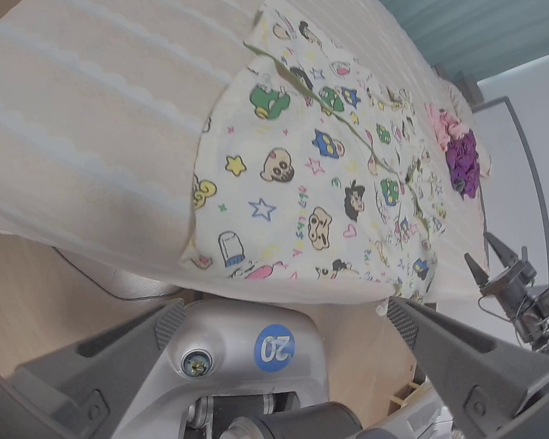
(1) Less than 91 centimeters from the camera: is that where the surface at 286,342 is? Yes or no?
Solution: Yes
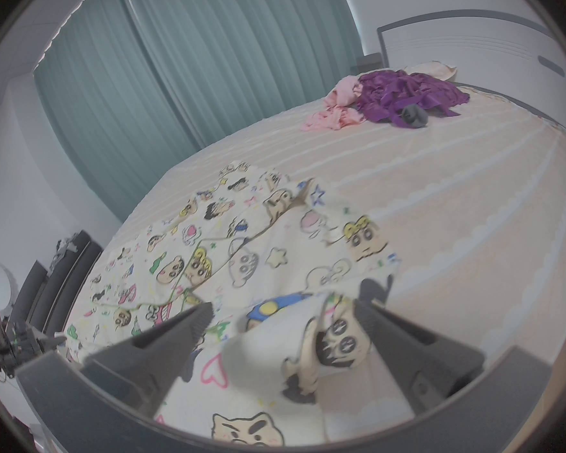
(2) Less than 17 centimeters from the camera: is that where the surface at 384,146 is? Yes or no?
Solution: No
